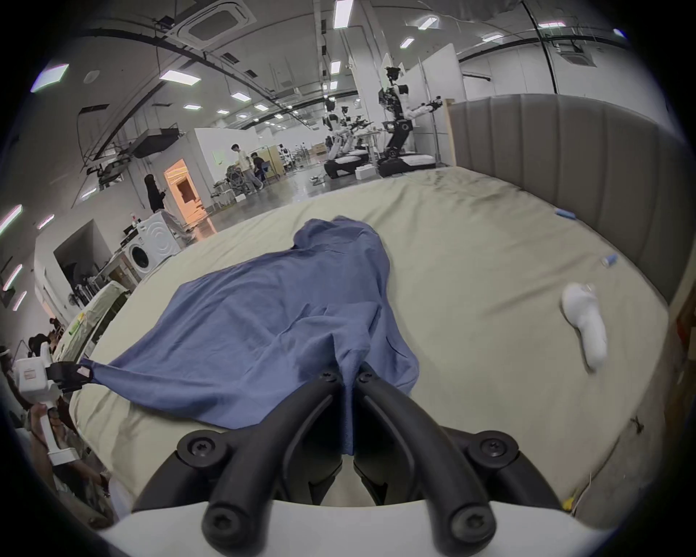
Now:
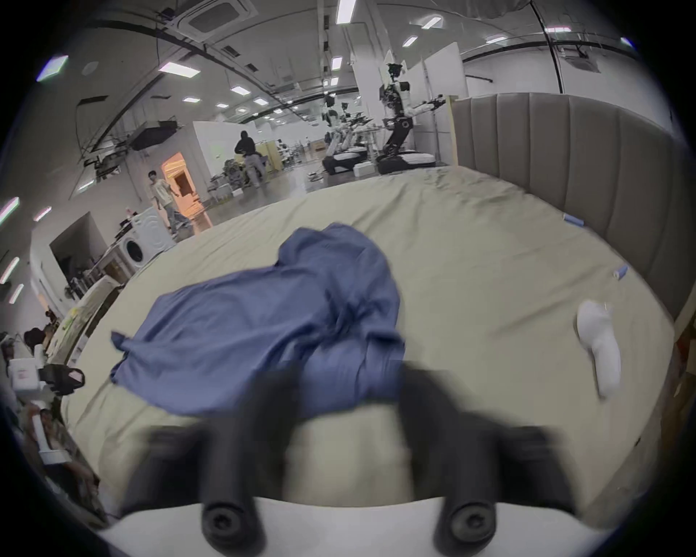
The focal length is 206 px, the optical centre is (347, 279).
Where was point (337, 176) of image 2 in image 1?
[339, 179]
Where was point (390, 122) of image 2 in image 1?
[390, 125]
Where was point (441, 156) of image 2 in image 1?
[441, 157]
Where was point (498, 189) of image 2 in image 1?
[493, 188]
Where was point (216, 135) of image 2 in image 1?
[218, 141]
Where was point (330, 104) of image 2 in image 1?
[330, 109]
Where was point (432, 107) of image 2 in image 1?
[430, 108]
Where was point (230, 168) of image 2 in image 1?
[233, 174]
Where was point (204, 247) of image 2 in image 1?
[214, 250]
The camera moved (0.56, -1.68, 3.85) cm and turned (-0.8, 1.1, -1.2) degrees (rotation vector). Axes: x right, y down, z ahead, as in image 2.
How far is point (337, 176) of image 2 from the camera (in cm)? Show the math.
In image 1: (339, 179)
Lens distortion: too large to triangulate
Depth ≈ 355.6 cm
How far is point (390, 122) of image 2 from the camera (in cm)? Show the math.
In image 1: (390, 125)
Lens distortion: too large to triangulate
Depth ≈ 193.5 cm
